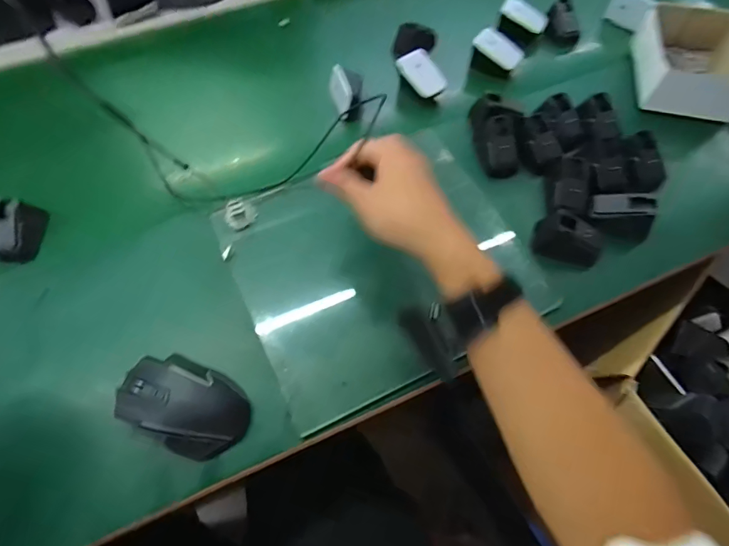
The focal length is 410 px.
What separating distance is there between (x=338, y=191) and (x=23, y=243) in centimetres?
38.0

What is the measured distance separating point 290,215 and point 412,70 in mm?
263

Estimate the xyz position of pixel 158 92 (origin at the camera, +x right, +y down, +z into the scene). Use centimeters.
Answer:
(-39.6, -34.6, 78.0)

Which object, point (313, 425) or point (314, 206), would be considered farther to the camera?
point (314, 206)

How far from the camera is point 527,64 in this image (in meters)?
0.648

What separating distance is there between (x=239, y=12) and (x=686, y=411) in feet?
2.827

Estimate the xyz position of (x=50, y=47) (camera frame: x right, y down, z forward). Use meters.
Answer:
(-0.490, -0.351, 0.628)

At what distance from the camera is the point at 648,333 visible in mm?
498

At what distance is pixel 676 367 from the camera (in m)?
0.496

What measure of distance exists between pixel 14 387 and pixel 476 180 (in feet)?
1.833

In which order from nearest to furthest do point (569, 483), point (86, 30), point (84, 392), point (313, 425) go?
point (569, 483) → point (313, 425) → point (84, 392) → point (86, 30)

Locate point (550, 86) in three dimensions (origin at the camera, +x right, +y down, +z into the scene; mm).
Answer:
(269, -273, 615)

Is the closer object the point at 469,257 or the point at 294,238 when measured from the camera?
the point at 469,257

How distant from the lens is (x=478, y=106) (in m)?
0.547

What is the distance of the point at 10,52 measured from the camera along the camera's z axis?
2.091 ft

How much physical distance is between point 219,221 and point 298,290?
0.142m

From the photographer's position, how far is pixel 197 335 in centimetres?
46.5

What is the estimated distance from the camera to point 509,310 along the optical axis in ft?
1.003

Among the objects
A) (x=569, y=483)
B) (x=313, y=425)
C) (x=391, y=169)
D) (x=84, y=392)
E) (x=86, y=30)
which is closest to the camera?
(x=569, y=483)

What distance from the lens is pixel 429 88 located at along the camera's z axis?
1.870 feet

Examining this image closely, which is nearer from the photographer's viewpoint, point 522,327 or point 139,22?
point 522,327

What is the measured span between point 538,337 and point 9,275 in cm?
55.1

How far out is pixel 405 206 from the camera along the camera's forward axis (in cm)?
33.7
